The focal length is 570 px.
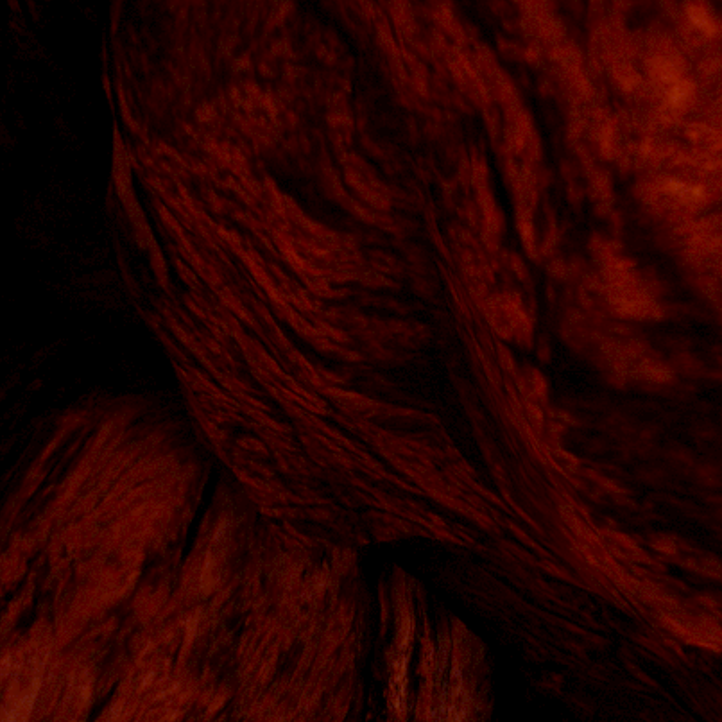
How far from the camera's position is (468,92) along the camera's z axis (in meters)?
1.35

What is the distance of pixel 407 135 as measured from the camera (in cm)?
165

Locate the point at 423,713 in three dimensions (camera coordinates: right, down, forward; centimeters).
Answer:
(71, 380, 659)

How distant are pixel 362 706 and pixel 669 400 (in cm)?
625

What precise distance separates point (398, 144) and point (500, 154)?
48cm

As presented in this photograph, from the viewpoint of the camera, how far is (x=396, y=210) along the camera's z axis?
191 cm

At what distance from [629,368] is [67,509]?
5.13m

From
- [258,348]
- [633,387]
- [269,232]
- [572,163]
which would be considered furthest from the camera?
[258,348]

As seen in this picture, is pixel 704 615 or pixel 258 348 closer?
pixel 704 615

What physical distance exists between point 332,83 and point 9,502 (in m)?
4.95

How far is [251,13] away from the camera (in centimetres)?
194

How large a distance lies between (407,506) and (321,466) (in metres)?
0.64

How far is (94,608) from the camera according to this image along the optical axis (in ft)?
16.5

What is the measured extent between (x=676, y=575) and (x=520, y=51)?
4.82 feet

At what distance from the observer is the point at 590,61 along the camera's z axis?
103cm

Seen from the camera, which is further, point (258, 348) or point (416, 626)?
point (416, 626)

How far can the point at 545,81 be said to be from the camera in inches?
44.9

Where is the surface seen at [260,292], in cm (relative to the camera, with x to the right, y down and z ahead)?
(-44, -31, 258)

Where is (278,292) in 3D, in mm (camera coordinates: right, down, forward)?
(-345, -299, 2450)

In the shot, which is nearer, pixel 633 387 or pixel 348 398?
pixel 633 387

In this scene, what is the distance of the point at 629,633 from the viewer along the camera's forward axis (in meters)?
4.72

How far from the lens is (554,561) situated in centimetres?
317

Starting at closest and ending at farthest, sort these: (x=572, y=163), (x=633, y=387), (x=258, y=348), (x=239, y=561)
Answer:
(x=572, y=163), (x=633, y=387), (x=258, y=348), (x=239, y=561)
